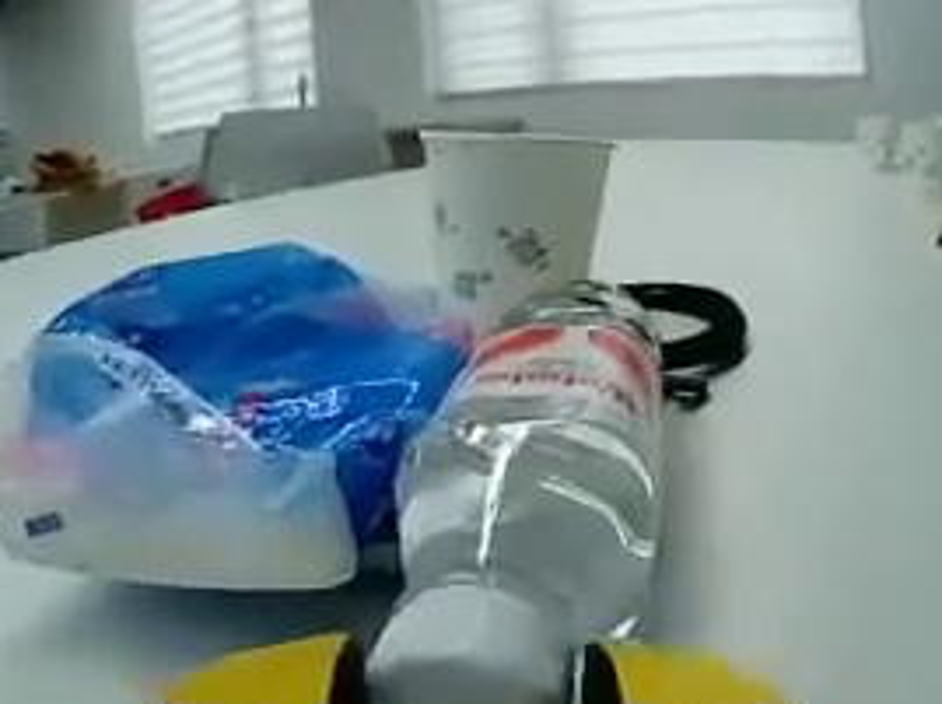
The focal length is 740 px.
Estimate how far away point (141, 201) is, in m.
3.06
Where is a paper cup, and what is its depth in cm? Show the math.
Position in the image: (516, 197)
Opposite edges: (435, 230), (593, 236)
Size in the image = √((593 - 435)² + (236 - 230)²) = 158 px
Real size ≈ 5.8 cm
Distance = focal length × real size / size in the image = 740 × 5.8 / 158 = 27.2 cm
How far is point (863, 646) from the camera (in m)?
0.14
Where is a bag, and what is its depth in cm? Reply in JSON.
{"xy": [204, 425], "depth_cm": 13.5}
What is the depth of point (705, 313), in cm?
37.3
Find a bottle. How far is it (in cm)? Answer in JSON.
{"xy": [530, 478], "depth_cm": 13.2}
